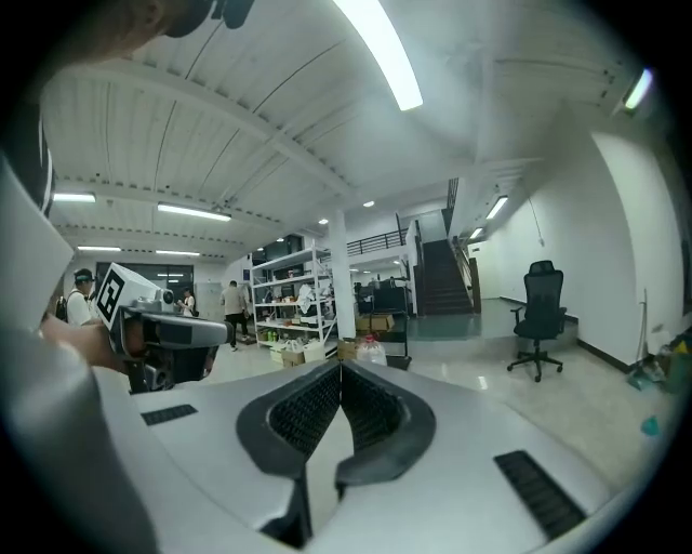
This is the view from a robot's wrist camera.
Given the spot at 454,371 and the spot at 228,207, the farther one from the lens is the spot at 228,207.
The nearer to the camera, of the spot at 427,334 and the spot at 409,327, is the spot at 427,334.
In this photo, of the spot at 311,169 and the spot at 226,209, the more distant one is the spot at 226,209.
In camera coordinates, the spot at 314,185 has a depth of eight feet.
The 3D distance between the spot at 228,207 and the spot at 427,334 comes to fourteen feet.
